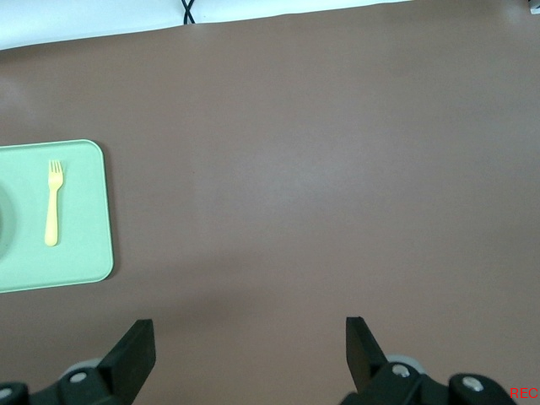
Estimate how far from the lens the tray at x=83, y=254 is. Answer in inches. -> 23.7 inches
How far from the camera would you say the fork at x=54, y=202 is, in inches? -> 23.6 inches
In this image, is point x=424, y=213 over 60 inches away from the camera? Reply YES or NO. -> NO
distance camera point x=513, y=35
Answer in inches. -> 26.4 inches
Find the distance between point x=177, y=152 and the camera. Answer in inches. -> 24.5 inches
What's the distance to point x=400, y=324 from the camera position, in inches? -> 25.1 inches
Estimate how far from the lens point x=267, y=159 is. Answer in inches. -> 24.9 inches
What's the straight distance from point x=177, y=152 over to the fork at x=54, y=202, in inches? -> 9.6 inches
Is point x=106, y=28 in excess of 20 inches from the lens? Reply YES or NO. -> YES
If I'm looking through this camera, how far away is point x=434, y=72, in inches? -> 25.9 inches
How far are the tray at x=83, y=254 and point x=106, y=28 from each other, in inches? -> 16.9 inches
